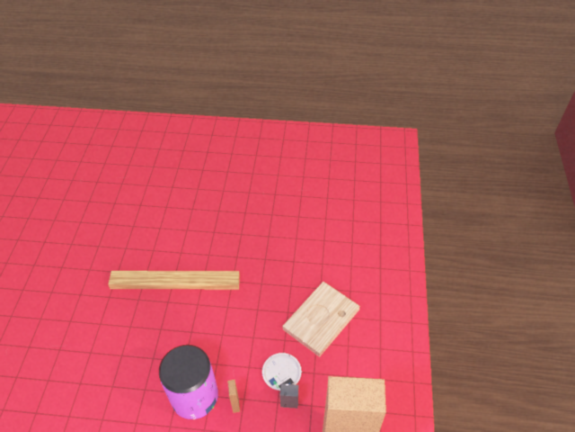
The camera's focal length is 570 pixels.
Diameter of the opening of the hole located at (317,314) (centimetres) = 3.9
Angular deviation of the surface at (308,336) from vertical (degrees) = 90
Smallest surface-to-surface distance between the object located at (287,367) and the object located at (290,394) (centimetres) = 0.6
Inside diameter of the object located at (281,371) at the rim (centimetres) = 5.7
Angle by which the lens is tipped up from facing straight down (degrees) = 39
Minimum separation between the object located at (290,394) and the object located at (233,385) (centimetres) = 6.2
